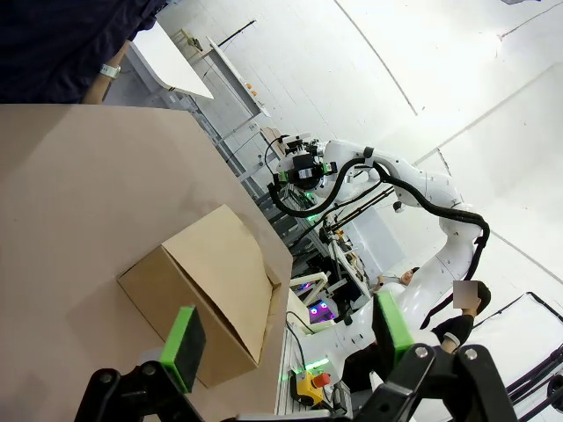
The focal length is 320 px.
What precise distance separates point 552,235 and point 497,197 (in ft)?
4.676

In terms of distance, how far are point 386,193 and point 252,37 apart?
253.5 cm

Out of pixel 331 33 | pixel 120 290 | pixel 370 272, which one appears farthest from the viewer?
pixel 331 33

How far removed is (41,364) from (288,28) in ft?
13.625

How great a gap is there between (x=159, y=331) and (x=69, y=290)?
0.122 meters

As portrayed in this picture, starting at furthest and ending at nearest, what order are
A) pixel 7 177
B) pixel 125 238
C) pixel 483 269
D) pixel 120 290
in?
pixel 483 269, pixel 125 238, pixel 120 290, pixel 7 177

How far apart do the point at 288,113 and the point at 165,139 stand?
11.072 feet

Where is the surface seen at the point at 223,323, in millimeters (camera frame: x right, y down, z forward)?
(-65, 122, 345)

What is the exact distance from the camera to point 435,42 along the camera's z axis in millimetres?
3396

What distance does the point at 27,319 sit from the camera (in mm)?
205

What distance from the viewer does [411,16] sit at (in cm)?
329.4

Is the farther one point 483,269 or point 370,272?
point 483,269

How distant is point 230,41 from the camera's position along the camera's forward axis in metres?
3.614

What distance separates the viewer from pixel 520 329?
2.075 metres

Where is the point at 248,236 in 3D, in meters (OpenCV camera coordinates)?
(-0.058, 0.037, 0.562)

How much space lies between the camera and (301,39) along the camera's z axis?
3565mm

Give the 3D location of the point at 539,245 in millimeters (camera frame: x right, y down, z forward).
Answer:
(2781, 322, 2635)

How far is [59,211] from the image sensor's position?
12.11 inches

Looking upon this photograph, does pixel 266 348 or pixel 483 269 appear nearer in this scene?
pixel 266 348

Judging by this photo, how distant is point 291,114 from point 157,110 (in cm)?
331.7

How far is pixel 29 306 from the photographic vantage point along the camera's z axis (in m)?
0.214

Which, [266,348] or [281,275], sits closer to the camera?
[266,348]

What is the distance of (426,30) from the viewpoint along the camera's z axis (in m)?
3.345
